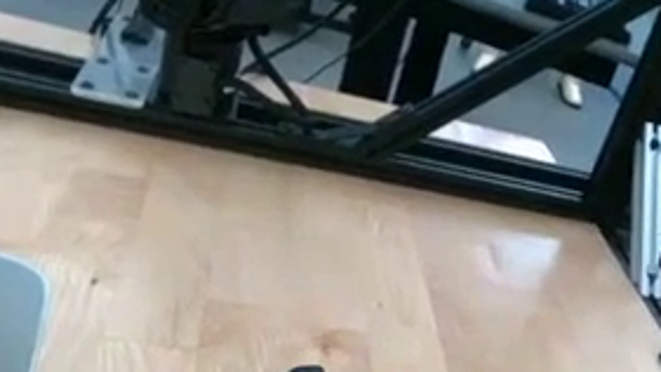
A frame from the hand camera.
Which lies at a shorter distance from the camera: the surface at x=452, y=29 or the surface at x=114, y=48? surface at x=114, y=48
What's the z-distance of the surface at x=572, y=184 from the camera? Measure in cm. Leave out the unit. 68.9
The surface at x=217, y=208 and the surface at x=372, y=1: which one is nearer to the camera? surface at x=217, y=208
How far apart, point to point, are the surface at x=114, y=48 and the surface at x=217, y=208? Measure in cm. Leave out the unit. 18.4
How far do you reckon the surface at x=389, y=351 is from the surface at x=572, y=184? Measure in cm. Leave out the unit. 32.7
